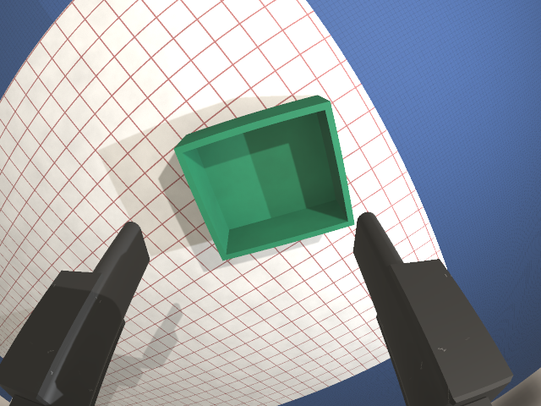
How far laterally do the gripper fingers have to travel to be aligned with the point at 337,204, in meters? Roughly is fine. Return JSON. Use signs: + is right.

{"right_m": 0.10}

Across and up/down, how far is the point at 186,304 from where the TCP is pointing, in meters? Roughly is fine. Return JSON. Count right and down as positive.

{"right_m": -0.13, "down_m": 0.31}

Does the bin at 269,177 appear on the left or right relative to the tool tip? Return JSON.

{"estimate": "right"}

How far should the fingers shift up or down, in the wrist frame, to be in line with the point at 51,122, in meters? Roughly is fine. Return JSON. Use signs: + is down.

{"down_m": -0.02}

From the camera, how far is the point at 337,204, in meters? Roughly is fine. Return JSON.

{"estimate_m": 0.39}

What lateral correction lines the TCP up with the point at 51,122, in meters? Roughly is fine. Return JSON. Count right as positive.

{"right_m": -0.29}

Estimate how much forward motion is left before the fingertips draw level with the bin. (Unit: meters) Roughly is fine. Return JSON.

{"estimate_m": 0.25}

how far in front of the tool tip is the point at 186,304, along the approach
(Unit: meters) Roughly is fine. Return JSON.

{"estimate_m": 0.25}

